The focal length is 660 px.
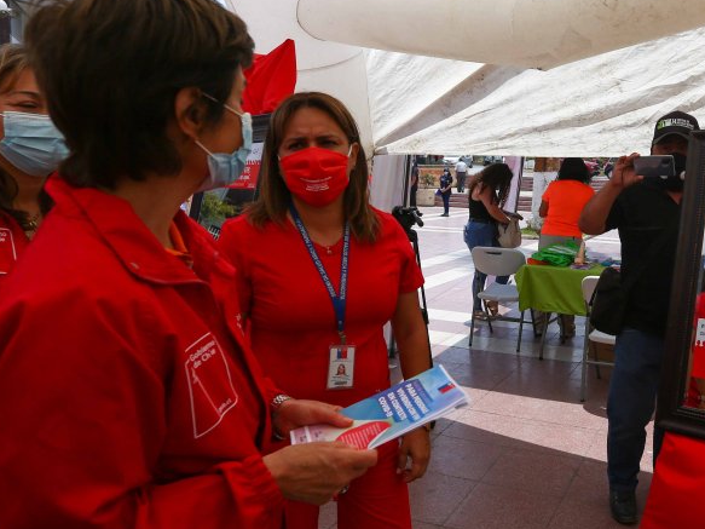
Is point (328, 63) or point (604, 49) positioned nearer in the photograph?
point (604, 49)

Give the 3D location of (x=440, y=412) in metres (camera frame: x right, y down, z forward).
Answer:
(0.17, 0.29, 1.28)

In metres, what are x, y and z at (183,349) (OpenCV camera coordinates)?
(-0.23, 0.11, 0.91)

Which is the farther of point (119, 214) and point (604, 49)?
point (604, 49)

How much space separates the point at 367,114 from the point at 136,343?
153 inches

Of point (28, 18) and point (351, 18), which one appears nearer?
point (28, 18)

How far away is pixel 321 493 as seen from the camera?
3.58ft

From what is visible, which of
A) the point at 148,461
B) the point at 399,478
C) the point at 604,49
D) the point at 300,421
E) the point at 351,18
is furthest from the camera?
the point at 351,18

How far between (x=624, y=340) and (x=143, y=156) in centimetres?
260

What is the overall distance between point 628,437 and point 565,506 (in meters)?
0.49

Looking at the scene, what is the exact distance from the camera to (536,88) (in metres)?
3.89

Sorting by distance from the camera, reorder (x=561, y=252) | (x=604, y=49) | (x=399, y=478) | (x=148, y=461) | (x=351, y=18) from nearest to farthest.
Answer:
(x=148, y=461) → (x=399, y=478) → (x=604, y=49) → (x=351, y=18) → (x=561, y=252)

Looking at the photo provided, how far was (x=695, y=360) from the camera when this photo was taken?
197 cm

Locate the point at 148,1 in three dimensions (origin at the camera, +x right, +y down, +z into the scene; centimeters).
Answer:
(-27, -34, 89)

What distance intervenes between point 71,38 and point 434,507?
9.35ft

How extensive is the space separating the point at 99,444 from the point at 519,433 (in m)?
3.66

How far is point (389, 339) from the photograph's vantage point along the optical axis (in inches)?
228

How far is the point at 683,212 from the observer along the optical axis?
2008mm

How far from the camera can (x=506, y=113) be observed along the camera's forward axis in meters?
3.96

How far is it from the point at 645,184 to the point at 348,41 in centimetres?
183

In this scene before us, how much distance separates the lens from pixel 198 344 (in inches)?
38.1

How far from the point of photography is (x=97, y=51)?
0.87m

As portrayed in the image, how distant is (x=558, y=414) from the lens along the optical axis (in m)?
4.43
